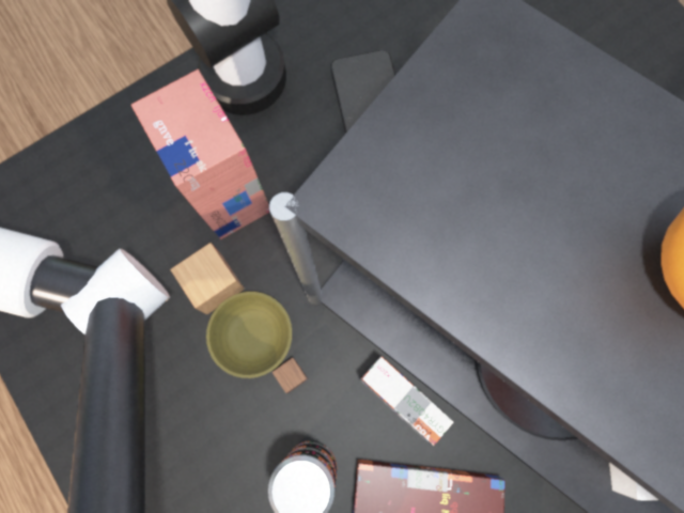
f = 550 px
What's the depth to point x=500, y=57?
About 12.6 inches from the camera.

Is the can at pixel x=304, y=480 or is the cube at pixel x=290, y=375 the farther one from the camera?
The cube sits farther back.

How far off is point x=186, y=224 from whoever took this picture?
It's 24.9 inches away.

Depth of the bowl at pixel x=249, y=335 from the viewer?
Around 23.5 inches.

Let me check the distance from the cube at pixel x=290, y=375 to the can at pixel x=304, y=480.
~5.5 inches

